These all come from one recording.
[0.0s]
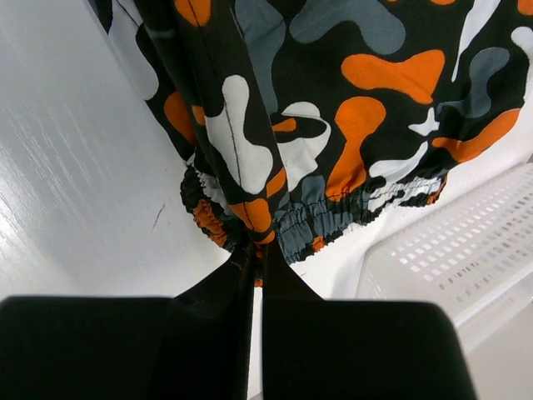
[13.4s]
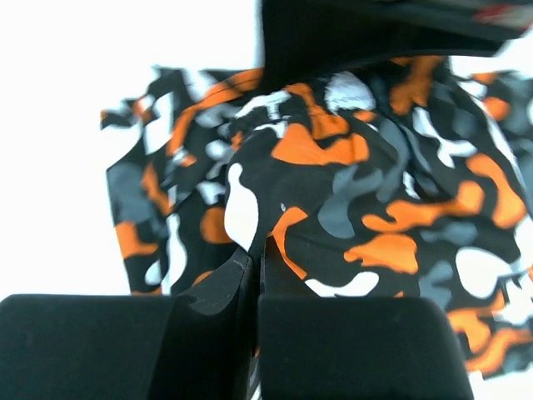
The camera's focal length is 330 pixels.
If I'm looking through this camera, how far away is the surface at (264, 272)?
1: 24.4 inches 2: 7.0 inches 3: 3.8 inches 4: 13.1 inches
3
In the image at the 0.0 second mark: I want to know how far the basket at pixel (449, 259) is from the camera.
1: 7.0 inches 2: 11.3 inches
2
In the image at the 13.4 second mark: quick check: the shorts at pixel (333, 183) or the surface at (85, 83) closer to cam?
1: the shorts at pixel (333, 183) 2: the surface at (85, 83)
1
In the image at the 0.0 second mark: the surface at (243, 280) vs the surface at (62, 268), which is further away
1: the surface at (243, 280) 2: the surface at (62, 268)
2
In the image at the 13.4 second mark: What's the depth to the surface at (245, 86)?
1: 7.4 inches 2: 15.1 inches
1
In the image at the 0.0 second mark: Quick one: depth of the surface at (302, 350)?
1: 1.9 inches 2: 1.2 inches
2
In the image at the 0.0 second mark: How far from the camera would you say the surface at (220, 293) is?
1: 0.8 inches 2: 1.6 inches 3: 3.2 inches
3
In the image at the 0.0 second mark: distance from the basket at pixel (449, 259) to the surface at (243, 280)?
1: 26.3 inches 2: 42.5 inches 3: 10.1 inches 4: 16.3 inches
3
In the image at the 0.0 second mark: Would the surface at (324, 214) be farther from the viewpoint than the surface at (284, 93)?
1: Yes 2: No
1
